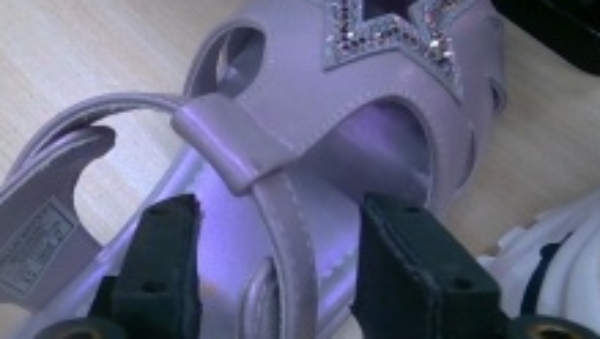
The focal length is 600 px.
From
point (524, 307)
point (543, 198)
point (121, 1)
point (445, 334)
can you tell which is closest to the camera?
point (445, 334)

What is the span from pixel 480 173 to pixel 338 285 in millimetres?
68

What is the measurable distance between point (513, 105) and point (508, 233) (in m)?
0.043

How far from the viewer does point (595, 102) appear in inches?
7.39

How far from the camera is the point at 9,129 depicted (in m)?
0.163

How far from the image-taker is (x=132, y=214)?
15.2 centimetres

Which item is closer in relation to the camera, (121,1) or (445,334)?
(445,334)

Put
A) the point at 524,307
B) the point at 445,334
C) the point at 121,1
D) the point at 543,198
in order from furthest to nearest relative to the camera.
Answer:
the point at 121,1 → the point at 543,198 → the point at 524,307 → the point at 445,334

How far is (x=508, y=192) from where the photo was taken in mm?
169

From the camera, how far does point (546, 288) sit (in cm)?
11.9

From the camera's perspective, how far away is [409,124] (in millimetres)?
123

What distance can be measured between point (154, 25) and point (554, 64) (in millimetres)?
124

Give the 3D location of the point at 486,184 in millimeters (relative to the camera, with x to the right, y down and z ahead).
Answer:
(50, 4, 170)

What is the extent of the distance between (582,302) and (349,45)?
62 mm

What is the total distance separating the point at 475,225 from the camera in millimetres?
163

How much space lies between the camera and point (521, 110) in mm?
184

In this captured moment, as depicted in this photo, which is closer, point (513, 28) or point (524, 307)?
point (524, 307)

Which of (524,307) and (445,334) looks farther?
(524,307)

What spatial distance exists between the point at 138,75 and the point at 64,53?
0.082ft

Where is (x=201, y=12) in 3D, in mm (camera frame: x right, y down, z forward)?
(-32, -50, 192)

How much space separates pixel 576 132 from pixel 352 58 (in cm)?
10.5

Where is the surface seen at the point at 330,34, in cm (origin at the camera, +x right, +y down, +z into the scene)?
(0.5, -2.3, 10.5)

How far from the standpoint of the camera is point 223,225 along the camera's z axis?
130 millimetres
